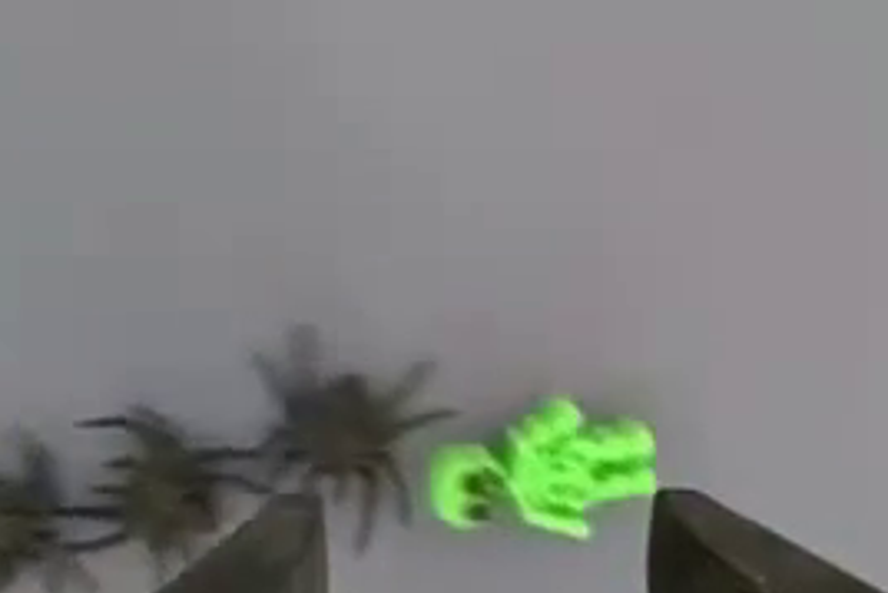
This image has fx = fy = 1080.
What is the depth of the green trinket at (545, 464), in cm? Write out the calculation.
True size ≈ 3.5 cm
Edges: (432, 455), (654, 474)
Size in the image = √((654 − 432)² + (474 − 455)²) = 223 px
Distance from the camera = focal length × true size / size in the image = 1080 × 3.5 / 223 = 17.0 cm
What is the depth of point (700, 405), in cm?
17.3
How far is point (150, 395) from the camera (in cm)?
16.2
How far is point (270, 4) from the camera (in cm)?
15.4
